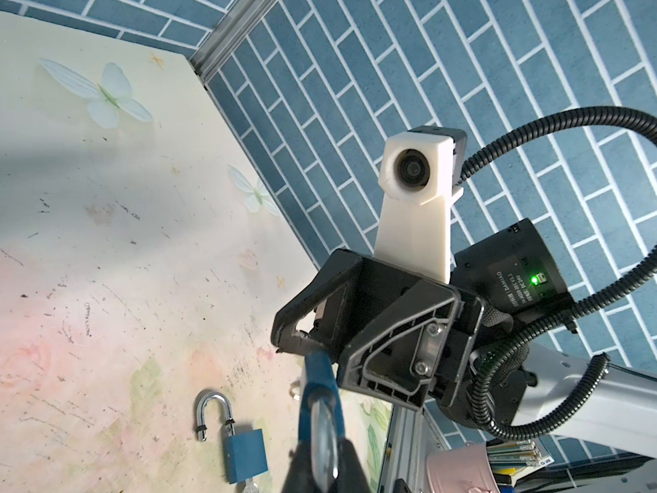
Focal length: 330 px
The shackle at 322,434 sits 8.5 cm from the camera.
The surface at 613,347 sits 57.2 cm from the camera.
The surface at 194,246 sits 41.0 cm from the camera.
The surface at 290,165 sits 66.1 cm from the camera.
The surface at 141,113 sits 43.7 cm from the camera.
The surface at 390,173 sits 17.2 cm from the camera.
